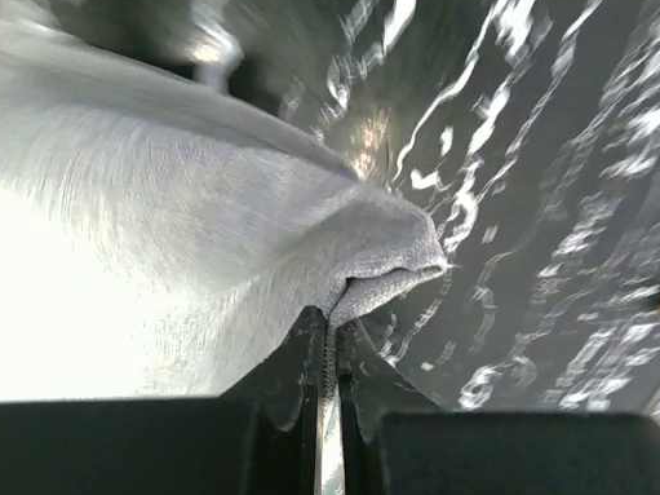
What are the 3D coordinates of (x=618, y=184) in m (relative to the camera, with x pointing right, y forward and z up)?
(0.173, 0.298, 0.038)

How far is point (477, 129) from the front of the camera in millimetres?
237

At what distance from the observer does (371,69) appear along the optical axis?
0.20 metres

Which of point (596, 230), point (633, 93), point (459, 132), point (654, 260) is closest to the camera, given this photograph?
point (459, 132)

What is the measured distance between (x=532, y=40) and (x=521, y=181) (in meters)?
0.07

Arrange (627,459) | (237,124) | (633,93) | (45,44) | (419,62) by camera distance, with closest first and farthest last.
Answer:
(627,459), (45,44), (237,124), (419,62), (633,93)

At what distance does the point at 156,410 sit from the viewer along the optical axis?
34 millimetres

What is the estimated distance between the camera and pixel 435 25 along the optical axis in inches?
7.98

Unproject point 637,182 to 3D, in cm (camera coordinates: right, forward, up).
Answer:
(19.0, 30.5, 4.0)

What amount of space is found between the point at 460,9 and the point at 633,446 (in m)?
0.20

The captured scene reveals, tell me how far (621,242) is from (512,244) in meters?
0.10

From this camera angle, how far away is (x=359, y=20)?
0.624 feet

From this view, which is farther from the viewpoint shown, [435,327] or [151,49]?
[435,327]

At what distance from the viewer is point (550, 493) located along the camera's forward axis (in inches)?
1.21

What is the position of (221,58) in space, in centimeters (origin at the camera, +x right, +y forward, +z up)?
(-3.8, 17.9, 6.6)

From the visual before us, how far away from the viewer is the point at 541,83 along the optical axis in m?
0.24

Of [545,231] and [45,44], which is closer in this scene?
[45,44]

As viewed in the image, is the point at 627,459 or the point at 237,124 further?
the point at 237,124

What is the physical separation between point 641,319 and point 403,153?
29.3 cm

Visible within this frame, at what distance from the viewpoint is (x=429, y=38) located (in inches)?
8.04

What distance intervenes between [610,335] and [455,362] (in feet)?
0.50

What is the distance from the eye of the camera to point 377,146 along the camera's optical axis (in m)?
0.22

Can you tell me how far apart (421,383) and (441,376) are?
25.2cm
